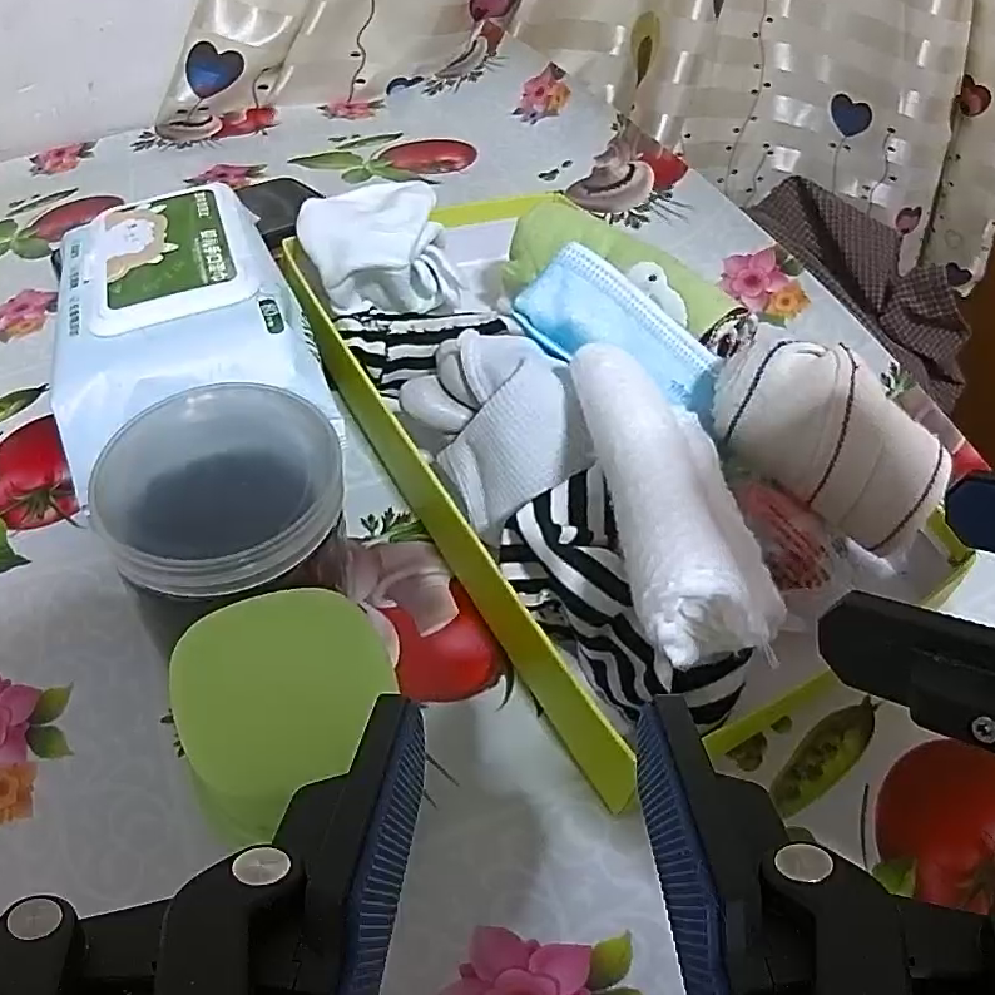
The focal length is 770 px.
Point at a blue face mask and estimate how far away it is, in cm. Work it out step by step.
Pixel: (610, 310)
Opposite edges: (538, 274), (708, 408)
Size in pixels = √((708 - 538)² + (408 - 274)²) = 216 px
Physical size ≈ 7.7 cm
Depth = focal length · physical size / size in pixels = 770 · 7.7 / 216 = 27.4 cm
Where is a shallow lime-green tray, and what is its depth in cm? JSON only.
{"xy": [453, 525], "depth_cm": 22.9}
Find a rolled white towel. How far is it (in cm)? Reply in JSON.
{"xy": [673, 510], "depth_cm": 19.1}
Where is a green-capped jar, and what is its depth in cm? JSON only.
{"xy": [277, 678], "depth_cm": 15.4}
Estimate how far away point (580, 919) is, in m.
0.182
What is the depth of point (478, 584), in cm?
23.0
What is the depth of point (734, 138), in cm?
75.1
